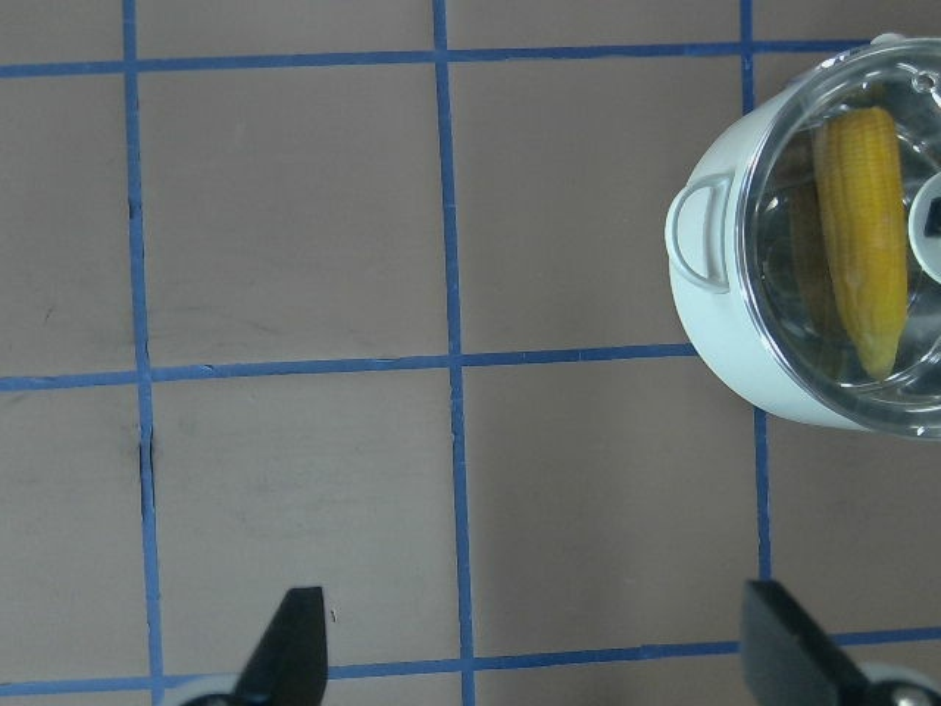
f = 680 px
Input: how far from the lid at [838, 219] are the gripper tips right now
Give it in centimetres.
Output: 41.1 cm
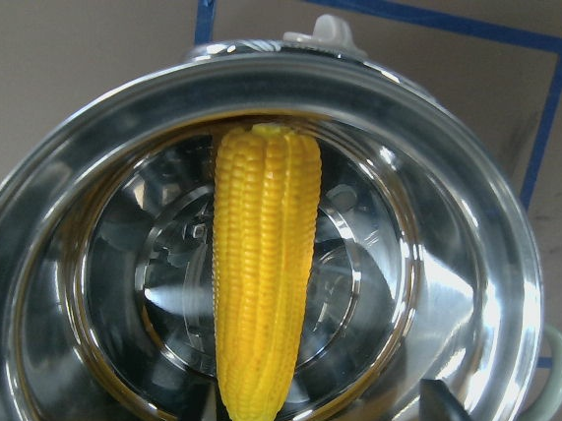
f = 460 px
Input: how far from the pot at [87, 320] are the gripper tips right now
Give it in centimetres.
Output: 13.2 cm
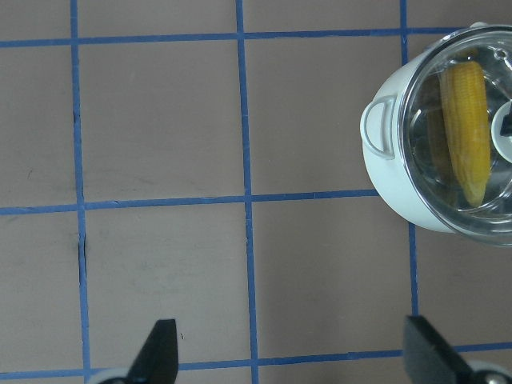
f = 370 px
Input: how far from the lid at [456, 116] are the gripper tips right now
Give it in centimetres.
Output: 41.6 cm
